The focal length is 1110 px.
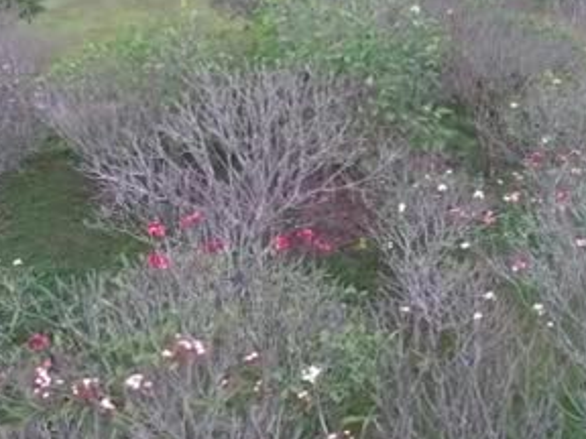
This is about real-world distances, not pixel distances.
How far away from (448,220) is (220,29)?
409 cm

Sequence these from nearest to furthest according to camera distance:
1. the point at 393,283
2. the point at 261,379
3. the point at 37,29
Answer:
the point at 261,379 < the point at 393,283 < the point at 37,29

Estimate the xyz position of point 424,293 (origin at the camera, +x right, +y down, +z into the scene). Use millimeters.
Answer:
(642, 363, 5377)

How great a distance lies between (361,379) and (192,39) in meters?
4.40

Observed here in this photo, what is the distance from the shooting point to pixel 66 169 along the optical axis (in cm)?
955

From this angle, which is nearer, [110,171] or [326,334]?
[326,334]

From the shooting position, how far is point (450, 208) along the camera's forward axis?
6.68 meters

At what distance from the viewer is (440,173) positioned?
732 cm

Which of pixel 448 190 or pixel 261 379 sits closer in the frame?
pixel 261 379

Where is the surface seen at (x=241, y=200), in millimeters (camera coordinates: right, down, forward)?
(-297, -110, 6392)

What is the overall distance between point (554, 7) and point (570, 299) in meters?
7.83

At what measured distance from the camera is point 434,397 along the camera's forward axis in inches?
180

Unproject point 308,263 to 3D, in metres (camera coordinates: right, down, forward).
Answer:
(0.10, 0.27, 6.89)

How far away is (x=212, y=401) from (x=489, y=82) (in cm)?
546

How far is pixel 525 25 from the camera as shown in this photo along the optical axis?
9.39m

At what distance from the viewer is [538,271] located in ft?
17.6

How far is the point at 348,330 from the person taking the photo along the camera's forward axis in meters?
4.91

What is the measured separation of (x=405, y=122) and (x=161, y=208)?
6.48ft

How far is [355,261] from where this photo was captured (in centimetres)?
731

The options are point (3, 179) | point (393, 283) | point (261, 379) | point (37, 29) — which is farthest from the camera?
point (37, 29)

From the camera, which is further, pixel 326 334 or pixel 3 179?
pixel 3 179

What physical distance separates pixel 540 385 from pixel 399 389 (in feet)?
3.01

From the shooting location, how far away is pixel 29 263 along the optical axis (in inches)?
304
